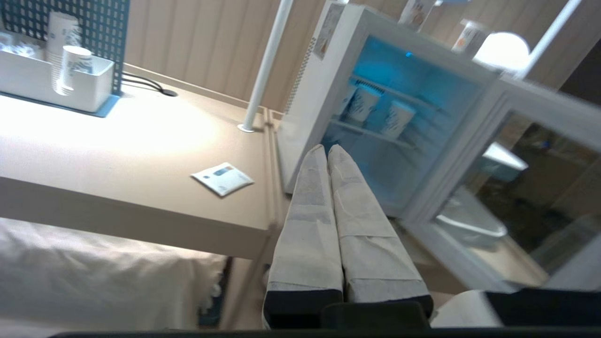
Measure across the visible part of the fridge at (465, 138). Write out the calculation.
Actual span ≈ 44.3 cm
Endpoints: (420, 243), (495, 70)
Span in pixels = √((495 − 420)² + (243 − 70)²) = 189 px
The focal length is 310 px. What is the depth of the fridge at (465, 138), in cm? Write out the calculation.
Depth = focal length × actual span / span in pixels = 310 × 44.3 / 189 = 72.7 cm
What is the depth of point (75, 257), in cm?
79.5
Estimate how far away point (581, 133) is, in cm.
56.3
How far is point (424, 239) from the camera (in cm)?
79.3
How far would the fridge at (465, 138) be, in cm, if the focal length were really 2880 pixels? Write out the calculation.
Depth = focal length × actual span / span in pixels = 2880 × 44.3 / 189 = 675.0 cm
